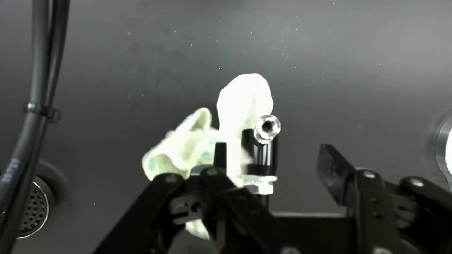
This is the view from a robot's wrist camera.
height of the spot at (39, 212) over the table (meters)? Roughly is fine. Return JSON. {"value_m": 0.03}
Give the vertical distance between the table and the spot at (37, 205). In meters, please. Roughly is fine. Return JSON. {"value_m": 0.03}
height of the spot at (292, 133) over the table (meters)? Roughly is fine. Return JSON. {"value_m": 0.00}
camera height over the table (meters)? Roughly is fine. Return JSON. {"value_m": 0.40}
